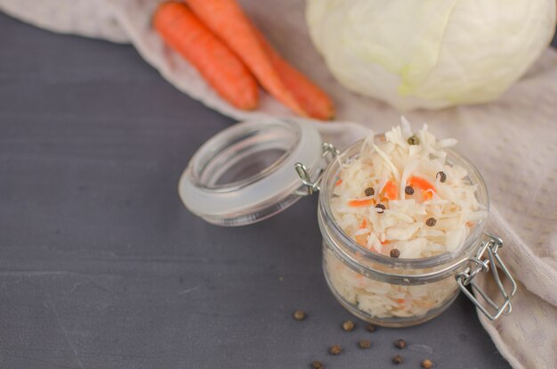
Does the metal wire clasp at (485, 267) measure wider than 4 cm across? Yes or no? No.
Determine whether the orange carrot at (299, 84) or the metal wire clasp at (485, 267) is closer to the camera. The metal wire clasp.
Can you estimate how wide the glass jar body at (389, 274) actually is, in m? Approximately 0.088 m.
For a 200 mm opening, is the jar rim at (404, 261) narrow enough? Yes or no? Yes.
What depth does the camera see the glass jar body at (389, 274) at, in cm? Approximately 42.8 cm.
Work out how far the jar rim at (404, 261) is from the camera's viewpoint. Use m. Approximately 0.419 m.
